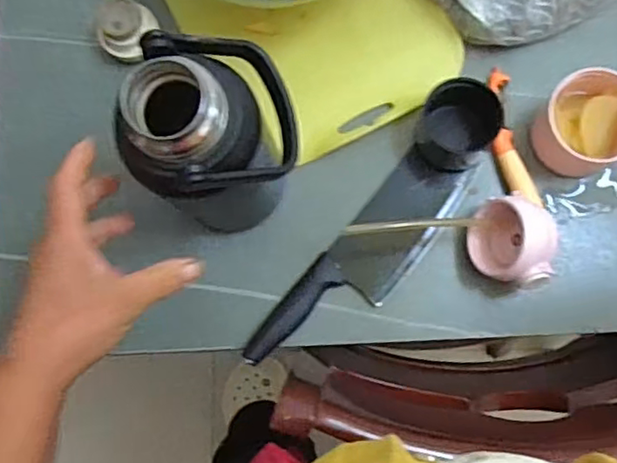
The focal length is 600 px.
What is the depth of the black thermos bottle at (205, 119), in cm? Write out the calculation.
Edges: (213, 38), (213, 231)
Real span ≈ 15.0 cm
Span in pixels = 231 - 38 = 193 px
Depth = focal length · real span / span in pixels = 600 · 15.0 / 193 = 46.6 cm
